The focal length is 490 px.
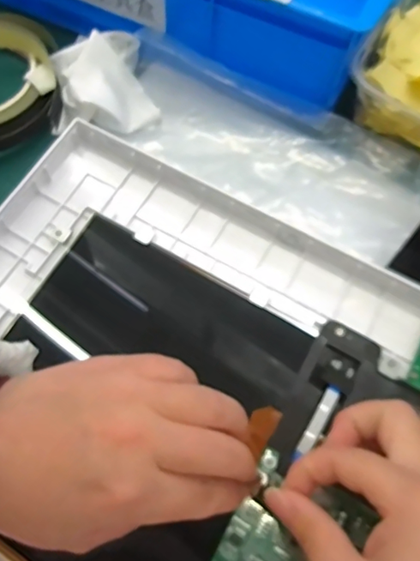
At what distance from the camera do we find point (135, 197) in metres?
0.295

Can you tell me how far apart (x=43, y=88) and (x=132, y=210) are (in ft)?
0.370

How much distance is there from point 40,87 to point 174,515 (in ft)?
0.895

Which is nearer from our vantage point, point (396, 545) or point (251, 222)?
point (396, 545)

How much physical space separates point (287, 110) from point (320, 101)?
0.80 inches

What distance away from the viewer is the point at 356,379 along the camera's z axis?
26.1cm

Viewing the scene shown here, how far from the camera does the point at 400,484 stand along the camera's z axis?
0.190 metres

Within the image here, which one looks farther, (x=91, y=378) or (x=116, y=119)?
(x=116, y=119)

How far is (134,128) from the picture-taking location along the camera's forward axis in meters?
0.314

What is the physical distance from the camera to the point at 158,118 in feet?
1.042

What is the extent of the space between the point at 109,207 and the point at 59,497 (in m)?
0.167

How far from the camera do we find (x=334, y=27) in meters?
0.265

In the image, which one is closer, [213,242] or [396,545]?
[396,545]

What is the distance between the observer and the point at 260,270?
284 mm

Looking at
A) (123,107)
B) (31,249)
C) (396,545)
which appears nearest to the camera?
(396,545)

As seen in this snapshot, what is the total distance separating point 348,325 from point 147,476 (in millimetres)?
142

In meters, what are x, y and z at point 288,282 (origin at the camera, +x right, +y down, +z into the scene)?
(0.043, 0.000, 0.281)

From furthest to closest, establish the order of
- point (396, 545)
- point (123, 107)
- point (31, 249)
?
point (123, 107), point (31, 249), point (396, 545)

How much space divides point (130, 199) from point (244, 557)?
0.637ft

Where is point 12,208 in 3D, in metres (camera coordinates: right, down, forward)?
(-0.115, -0.042, 0.277)

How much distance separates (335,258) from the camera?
10.90 inches

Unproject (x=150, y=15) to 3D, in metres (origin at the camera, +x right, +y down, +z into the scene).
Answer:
(-0.040, -0.176, 0.314)

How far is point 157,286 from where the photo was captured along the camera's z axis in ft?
3.077
